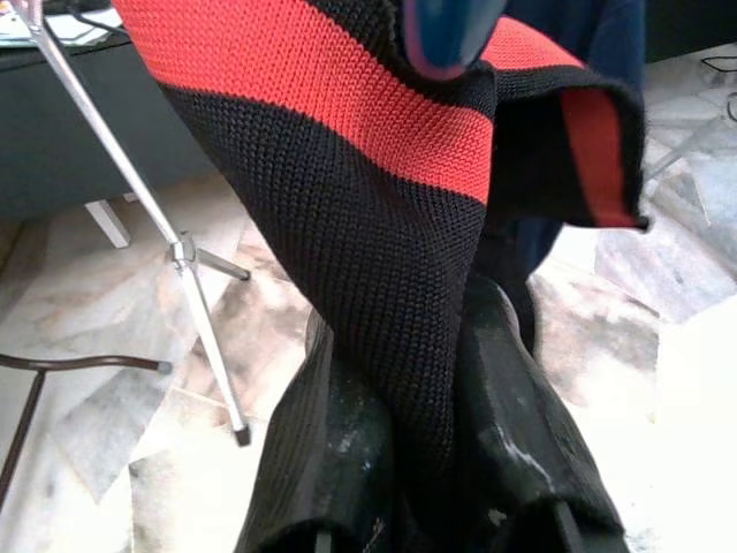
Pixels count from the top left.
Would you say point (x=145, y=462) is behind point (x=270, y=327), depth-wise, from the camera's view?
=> no
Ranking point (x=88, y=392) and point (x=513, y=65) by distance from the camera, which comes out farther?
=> point (x=88, y=392)
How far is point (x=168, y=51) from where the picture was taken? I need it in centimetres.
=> 6.1 centimetres
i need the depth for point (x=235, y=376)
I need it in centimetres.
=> 97.3 centimetres
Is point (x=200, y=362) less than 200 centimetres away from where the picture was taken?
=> yes
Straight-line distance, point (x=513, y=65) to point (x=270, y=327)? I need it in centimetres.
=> 101.5 centimetres
